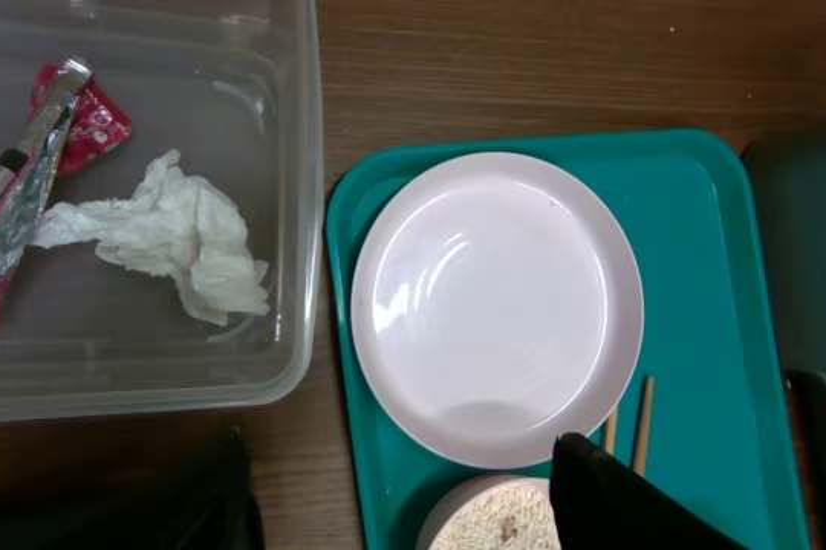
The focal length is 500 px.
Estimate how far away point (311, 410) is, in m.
0.28
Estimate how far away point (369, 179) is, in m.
0.29
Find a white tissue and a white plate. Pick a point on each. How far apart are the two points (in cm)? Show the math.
White tissue: at (172, 234), depth ~ 23.5 cm
White plate: at (497, 304), depth ~ 30.9 cm
Difference in the image plane ~ 17.3 cm
Depth difference = 30.9 - 23.5 = 7.4 cm
Straight-line distance = sqrt(difference in the image plane**2 + depth difference**2) = sqrt(17.3**2 + 7.4**2) = 18.8 cm
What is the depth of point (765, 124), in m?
0.38
